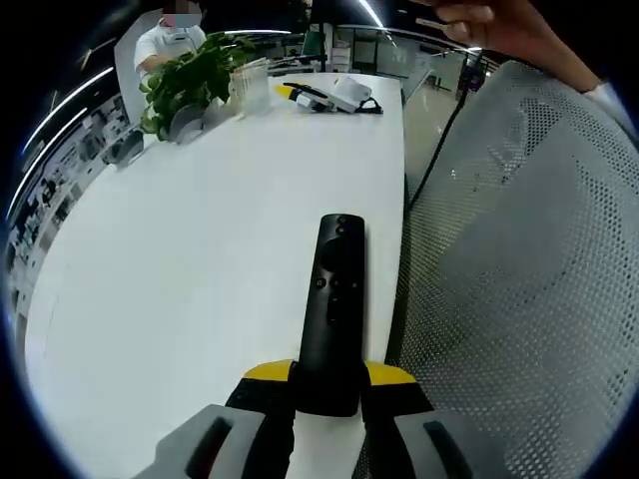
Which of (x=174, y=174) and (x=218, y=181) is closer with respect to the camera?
(x=218, y=181)

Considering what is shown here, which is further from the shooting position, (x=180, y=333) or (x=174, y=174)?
(x=174, y=174)

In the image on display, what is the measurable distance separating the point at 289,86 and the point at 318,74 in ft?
2.93

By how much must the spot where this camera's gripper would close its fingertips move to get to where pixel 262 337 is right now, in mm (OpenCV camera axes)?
(-44, 6, 7)

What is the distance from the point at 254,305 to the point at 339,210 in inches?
4.58

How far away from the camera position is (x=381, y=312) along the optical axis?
139 mm

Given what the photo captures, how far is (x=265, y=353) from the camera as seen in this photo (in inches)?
4.92

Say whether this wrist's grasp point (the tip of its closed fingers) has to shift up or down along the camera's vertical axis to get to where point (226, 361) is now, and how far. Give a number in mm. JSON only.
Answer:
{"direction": "down", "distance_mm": 23}

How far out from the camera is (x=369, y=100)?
1.143ft

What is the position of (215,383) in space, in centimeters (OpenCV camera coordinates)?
(-8.0, 8.8, 10.9)

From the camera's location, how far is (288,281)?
156mm

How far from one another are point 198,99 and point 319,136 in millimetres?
358

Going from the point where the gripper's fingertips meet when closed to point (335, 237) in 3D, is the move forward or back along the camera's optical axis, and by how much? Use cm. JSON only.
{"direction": "forward", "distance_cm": 3.1}

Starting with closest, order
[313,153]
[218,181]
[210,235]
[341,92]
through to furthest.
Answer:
[210,235], [218,181], [313,153], [341,92]

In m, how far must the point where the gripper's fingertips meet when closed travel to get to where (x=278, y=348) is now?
0.03

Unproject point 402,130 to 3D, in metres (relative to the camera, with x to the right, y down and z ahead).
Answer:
(0.134, -0.234, 0.327)

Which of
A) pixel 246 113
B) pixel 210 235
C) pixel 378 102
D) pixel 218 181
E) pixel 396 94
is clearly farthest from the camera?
pixel 396 94

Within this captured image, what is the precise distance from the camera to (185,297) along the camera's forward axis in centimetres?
14.6

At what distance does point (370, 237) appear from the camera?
0.18 m

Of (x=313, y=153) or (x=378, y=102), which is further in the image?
(x=378, y=102)

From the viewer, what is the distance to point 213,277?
15.8 cm

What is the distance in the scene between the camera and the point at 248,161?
10.32 inches

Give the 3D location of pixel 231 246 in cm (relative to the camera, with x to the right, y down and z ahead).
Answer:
(-9.0, -0.8, 17.6)

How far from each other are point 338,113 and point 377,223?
13.01 inches

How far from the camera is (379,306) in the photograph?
0.466 ft

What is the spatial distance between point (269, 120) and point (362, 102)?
199 mm

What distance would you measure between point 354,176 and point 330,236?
11.2 centimetres
